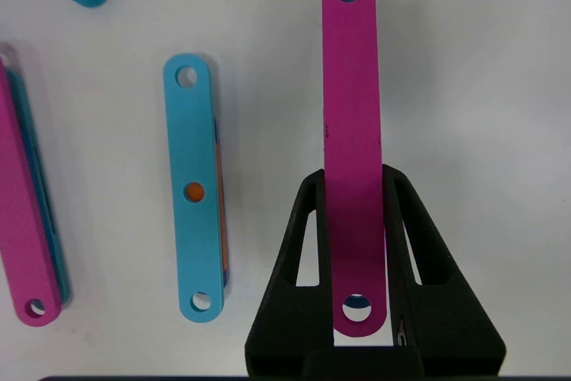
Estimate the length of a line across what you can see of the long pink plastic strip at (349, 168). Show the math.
Physical size ≈ 1.9 cm
Opposite edges: (324, 169), (381, 167)
Apparent size = √((381 - 324)² + (169 - 167)²) = 57 px
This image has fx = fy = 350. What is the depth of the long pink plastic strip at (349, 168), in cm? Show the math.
Distance = focal length · physical size / apparent size = 350 · 1.9 / 57 = 11.7 cm
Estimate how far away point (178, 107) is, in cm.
14.9
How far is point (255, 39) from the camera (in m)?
0.16
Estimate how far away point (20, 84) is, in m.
0.16
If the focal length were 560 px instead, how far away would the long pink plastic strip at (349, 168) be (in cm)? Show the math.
Distance = focal length · physical size / apparent size = 560 · 1.9 / 57 = 18.7 cm
